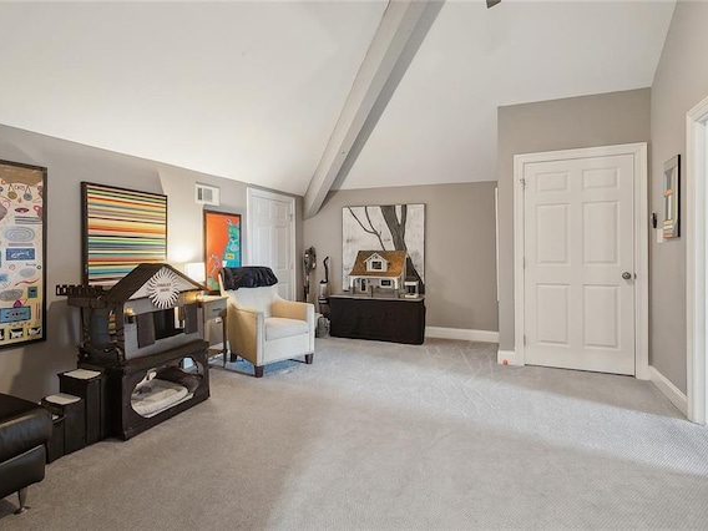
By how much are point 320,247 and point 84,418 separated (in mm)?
4095

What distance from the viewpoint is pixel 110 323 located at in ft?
9.89

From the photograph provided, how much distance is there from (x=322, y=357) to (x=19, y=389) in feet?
8.44

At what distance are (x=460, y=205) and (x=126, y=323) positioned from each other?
13.8 ft

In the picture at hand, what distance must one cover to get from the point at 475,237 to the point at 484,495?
12.5 ft

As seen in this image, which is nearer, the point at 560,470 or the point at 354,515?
the point at 354,515

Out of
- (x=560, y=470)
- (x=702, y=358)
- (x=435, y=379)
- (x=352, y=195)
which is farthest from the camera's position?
(x=352, y=195)

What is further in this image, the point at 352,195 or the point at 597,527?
the point at 352,195

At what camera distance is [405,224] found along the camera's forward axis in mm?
5610

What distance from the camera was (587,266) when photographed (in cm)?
384

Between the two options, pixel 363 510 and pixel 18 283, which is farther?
pixel 18 283

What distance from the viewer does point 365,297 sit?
5.29m

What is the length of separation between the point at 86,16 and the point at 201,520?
2763 millimetres

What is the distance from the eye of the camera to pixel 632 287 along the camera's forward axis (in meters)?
3.70

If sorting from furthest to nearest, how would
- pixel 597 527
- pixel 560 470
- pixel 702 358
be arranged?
1. pixel 702 358
2. pixel 560 470
3. pixel 597 527

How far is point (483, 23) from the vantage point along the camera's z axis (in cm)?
335

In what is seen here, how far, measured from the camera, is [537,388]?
3.41 m

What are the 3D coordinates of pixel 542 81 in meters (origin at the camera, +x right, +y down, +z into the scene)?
(1.76, -1.71, 3.75)

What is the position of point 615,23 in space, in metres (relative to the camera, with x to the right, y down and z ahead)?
(2.08, -1.93, 3.20)

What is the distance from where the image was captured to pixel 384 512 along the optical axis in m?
1.78

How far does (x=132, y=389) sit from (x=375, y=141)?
12.3 ft

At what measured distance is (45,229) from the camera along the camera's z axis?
286cm

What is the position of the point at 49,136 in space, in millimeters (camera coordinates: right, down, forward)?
(-2215, -938, 2900)
